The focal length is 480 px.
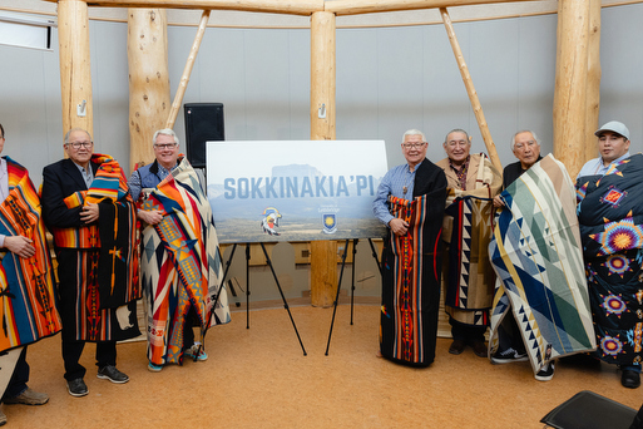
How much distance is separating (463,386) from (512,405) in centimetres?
29

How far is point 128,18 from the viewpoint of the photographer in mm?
4617

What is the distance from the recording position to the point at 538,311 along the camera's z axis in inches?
114

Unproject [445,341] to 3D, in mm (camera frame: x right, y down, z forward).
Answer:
(909, 933, 3614)

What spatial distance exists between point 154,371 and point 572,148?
3.45m

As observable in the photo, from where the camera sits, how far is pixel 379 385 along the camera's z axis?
284cm

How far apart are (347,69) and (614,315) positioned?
3.68 metres

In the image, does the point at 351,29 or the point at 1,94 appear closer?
the point at 1,94

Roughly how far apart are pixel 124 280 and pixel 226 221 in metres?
0.73

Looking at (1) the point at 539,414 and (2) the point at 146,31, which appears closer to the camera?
(1) the point at 539,414

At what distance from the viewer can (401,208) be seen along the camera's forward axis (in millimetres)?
3004

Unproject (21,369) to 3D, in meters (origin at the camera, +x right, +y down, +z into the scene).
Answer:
(-1.60, 0.83, 2.55)

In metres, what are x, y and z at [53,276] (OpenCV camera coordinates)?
(-1.42, 0.33, 2.51)

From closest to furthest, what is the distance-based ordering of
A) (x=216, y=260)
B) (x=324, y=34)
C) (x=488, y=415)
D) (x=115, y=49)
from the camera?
(x=488, y=415), (x=216, y=260), (x=324, y=34), (x=115, y=49)

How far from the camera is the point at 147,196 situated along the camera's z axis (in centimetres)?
288

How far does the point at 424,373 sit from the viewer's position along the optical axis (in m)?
3.03

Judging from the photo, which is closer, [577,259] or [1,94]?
[577,259]

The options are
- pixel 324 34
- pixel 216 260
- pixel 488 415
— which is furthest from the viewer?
pixel 324 34

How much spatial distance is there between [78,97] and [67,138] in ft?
3.04

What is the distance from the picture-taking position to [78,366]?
271 cm

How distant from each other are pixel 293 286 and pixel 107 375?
7.07 ft

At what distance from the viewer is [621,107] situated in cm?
495

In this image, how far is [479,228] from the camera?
315 cm
